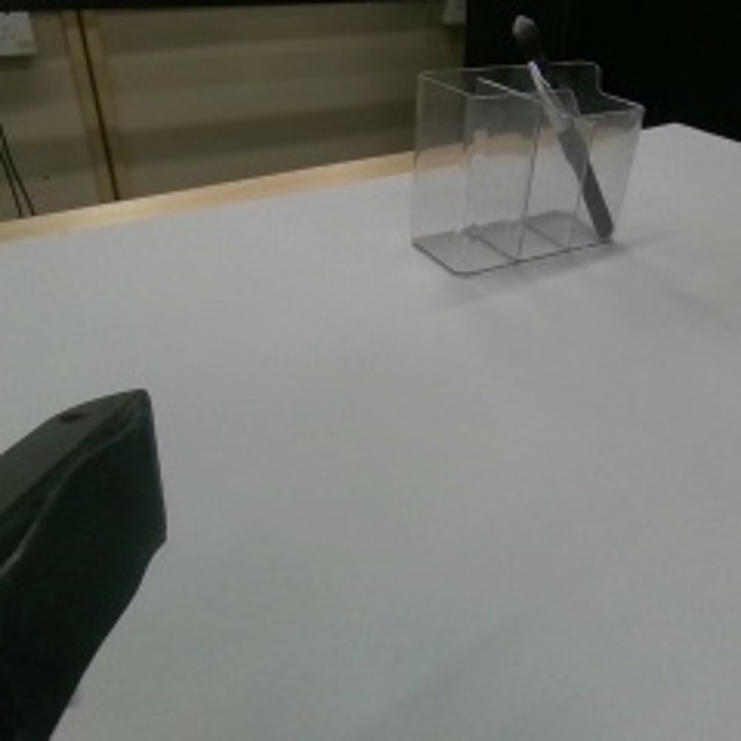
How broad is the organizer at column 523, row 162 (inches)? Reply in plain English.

The organizer at column 523, row 162 is roughly 5.2 in across.

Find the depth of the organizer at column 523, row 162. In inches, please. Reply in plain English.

Judging by eye, the organizer at column 523, row 162 is 14.3 in from the camera.

